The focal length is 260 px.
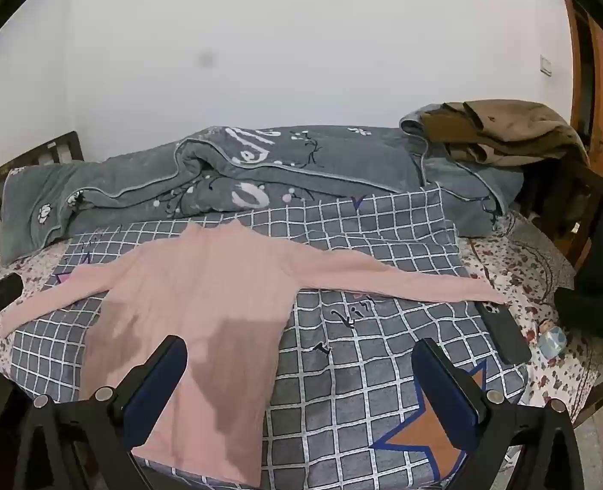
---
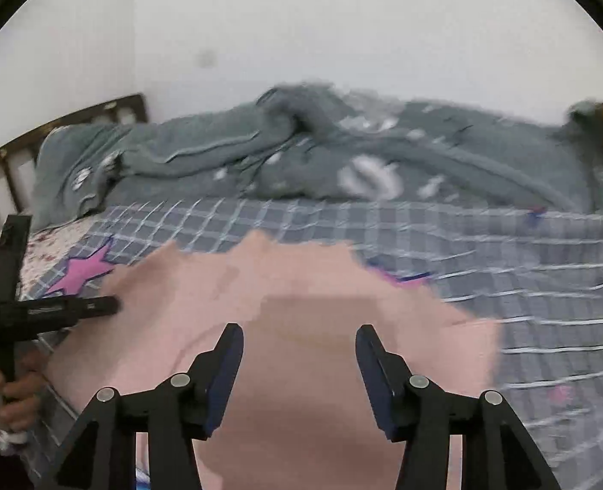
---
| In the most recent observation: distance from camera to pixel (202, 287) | 27 centimetres. |
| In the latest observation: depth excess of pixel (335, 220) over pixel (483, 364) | 21 centimetres. |
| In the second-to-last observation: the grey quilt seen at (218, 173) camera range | 66 centimetres. |
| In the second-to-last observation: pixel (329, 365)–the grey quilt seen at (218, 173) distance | 55 centimetres. |
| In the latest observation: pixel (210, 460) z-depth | 12 centimetres. |
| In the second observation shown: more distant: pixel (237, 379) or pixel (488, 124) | Pixel (488, 124). |
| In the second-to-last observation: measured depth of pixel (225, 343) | 33 centimetres. |
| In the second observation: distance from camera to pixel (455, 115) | 43 centimetres. |
